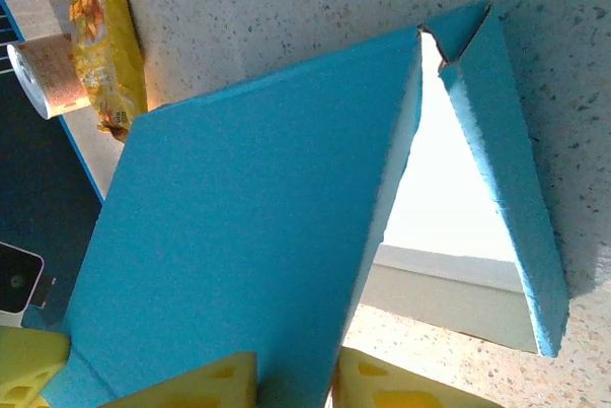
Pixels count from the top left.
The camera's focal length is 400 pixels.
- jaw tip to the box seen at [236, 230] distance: 5 centimeters
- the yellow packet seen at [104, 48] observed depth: 34 centimeters
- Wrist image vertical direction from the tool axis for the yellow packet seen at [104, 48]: Up
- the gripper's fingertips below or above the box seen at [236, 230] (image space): Below
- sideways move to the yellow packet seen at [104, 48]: Left by 16 centimeters
